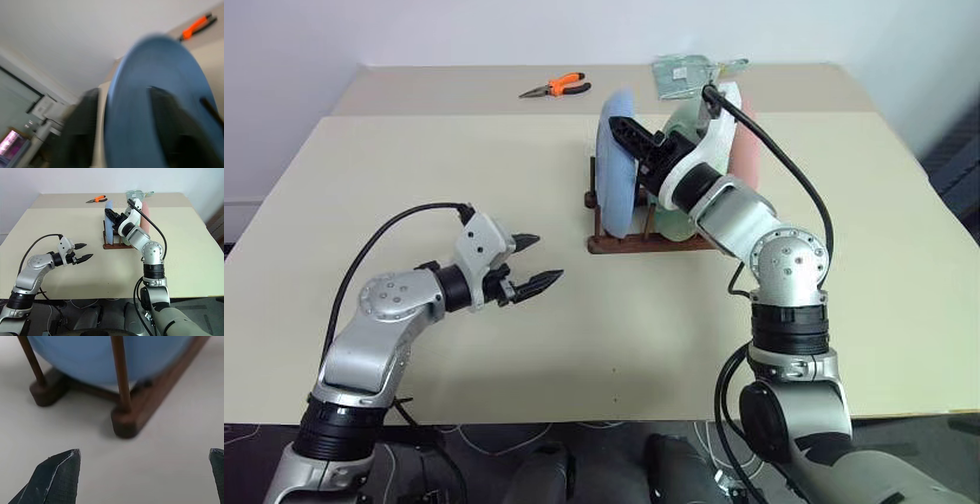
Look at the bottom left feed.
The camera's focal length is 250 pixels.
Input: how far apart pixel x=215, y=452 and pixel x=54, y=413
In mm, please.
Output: 159
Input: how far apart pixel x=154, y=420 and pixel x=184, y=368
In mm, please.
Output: 72
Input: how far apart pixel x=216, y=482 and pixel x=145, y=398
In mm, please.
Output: 111
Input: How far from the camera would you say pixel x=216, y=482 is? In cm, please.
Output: 9.7
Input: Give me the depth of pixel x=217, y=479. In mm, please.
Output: 96
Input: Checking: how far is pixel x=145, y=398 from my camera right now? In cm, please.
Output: 19.8
